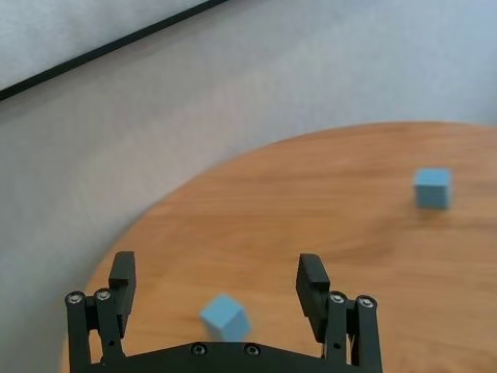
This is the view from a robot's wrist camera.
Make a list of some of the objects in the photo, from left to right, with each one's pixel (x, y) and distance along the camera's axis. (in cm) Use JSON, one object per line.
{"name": "blue cube", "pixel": [225, 319], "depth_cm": 35.0}
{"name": "blue cube", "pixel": [432, 188], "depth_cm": 41.2}

